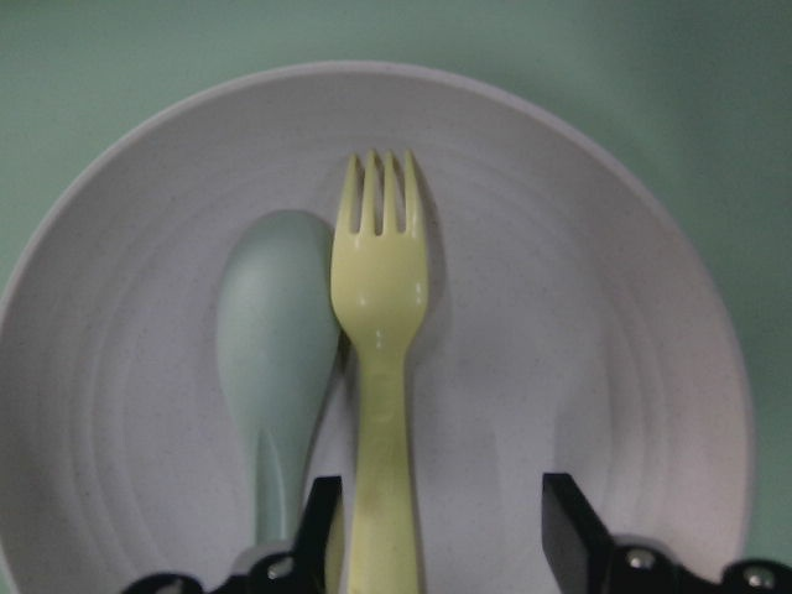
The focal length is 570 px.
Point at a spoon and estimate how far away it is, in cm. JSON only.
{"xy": [276, 321], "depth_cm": 15.2}
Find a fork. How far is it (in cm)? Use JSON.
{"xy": [378, 269], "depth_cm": 15.2}
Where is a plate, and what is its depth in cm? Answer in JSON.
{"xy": [576, 352], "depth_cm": 16.1}
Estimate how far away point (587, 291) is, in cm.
15.6
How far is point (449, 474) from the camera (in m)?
0.167
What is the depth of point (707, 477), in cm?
14.7
